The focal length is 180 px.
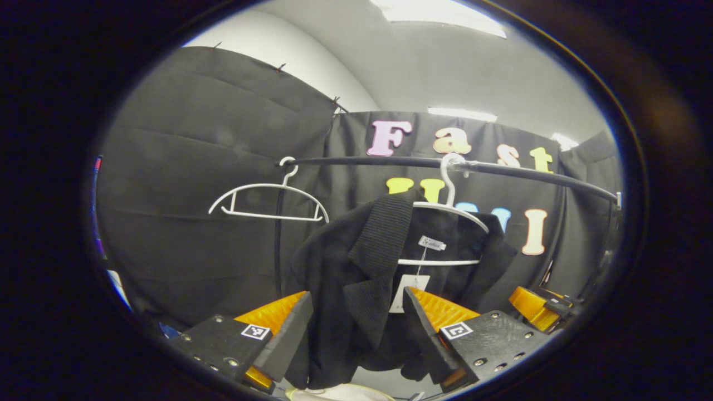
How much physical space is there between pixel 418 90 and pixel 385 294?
301.8 cm

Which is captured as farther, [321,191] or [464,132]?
[321,191]

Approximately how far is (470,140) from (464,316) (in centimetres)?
113.5

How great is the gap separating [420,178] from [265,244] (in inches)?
40.51

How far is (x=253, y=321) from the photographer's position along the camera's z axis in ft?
0.246

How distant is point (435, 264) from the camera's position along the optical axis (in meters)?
0.262

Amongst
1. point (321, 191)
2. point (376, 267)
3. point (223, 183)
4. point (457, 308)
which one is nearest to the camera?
point (457, 308)

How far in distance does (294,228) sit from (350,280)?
1043 millimetres

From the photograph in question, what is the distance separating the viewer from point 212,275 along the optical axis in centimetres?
66.2

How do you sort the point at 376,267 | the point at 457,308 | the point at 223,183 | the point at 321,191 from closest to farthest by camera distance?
the point at 457,308 < the point at 376,267 < the point at 223,183 < the point at 321,191

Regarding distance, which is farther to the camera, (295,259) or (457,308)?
(295,259)

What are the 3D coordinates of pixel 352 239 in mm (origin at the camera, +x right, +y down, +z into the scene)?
(-2, 49, 205)

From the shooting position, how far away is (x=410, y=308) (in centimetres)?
11.7

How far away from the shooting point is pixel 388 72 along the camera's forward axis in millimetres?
1820

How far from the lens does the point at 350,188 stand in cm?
113.8

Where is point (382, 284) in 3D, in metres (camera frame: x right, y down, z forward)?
(0.033, 0.109, 0.189)

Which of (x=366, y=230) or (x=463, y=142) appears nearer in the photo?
(x=366, y=230)

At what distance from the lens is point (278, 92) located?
0.855 m

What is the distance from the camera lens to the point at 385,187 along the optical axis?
3.419 ft

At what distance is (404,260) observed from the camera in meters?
0.249

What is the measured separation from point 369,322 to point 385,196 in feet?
0.617

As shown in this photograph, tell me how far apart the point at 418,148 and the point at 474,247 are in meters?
0.905

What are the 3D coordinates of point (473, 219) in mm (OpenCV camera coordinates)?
(209, 33, 264)
